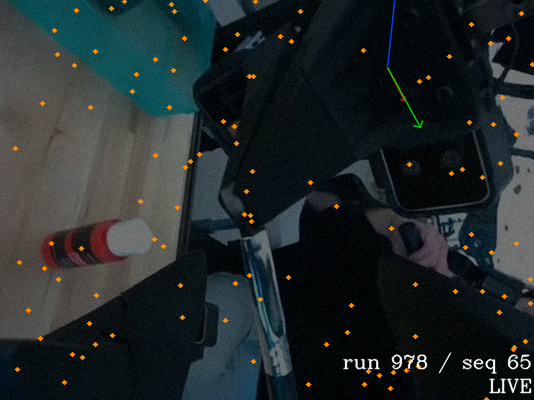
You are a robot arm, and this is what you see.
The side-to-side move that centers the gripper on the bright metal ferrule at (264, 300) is 0.9 cm to the left.
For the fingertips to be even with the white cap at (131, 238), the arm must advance 14.4 cm.
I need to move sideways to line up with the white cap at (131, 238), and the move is 10.6 cm to the left.
